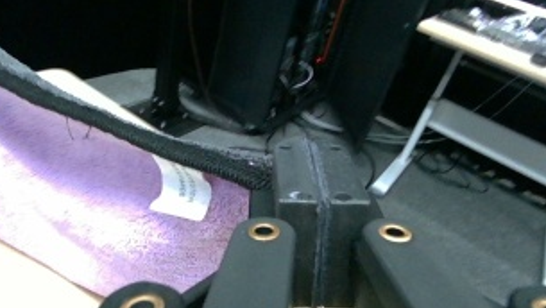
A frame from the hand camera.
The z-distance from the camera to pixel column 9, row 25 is 1.14 meters.
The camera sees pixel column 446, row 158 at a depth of 2.29 meters.
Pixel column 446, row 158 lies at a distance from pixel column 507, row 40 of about 0.94 meters.
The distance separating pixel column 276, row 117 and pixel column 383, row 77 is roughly 0.53 meters.
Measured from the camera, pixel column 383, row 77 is 1.69 meters away.
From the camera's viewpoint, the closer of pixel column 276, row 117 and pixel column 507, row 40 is pixel column 507, row 40.
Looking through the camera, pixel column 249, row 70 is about 1.66 meters away.
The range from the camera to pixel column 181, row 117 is 1.81 meters.
